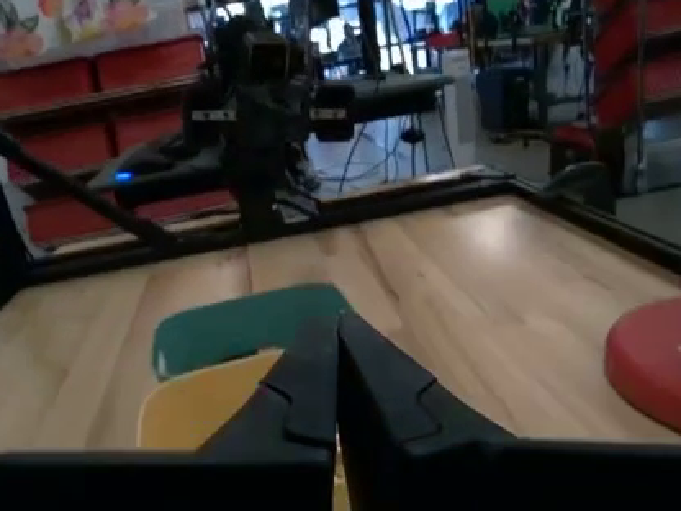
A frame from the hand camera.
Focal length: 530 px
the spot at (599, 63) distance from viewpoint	327.3 cm.
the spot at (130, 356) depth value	50.0 cm.
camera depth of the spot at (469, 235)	68.0 cm.
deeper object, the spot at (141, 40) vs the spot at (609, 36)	The spot at (609, 36).
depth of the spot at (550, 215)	70.2 cm.
